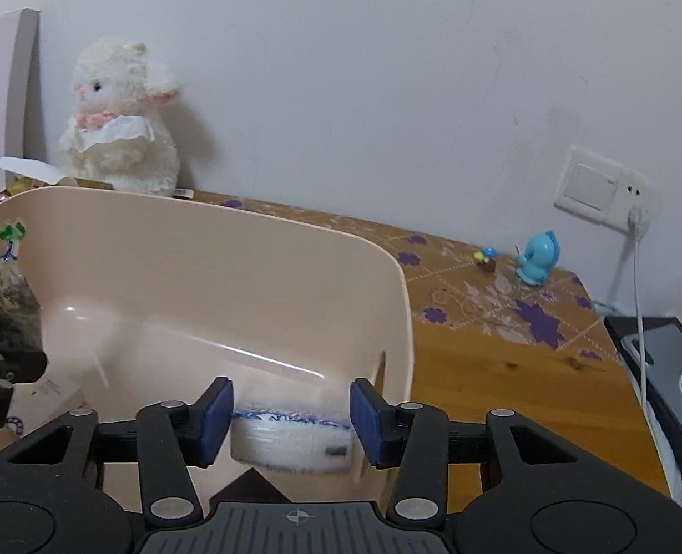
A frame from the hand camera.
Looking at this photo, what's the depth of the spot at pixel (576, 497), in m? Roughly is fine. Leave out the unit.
0.06
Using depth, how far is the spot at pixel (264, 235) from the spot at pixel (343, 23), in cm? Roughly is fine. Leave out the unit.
32
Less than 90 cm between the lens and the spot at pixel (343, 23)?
Yes.
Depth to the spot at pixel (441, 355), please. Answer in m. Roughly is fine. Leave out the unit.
0.35
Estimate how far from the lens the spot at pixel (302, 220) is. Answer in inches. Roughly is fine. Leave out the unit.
21
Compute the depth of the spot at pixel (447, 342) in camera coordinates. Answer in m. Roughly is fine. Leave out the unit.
0.37
